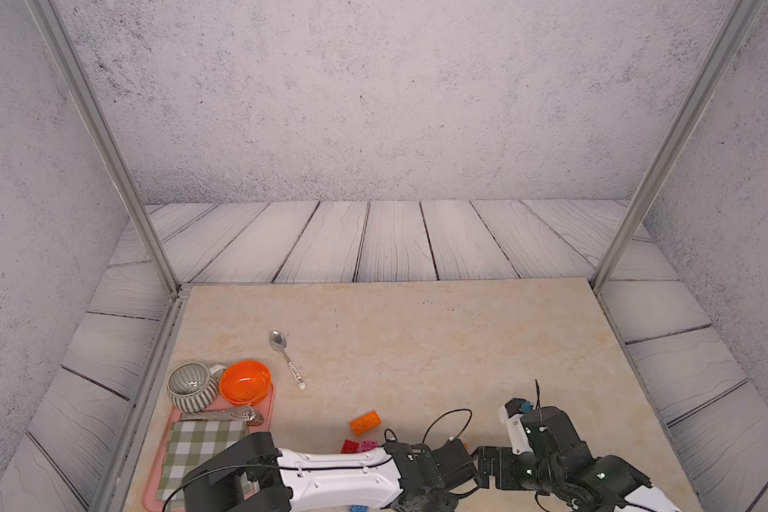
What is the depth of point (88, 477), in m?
0.900
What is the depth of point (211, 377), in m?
0.964
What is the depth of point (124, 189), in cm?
101.3
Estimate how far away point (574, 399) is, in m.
1.006
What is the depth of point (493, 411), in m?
0.786
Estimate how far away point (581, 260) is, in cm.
122.7
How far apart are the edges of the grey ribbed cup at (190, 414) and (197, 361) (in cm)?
12.0
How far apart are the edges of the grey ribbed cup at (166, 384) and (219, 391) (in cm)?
12.4
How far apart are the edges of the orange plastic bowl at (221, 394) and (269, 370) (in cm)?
11.2
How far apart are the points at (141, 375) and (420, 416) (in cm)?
68.4
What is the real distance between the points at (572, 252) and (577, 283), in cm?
9.8
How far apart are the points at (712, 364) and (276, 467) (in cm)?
87.6
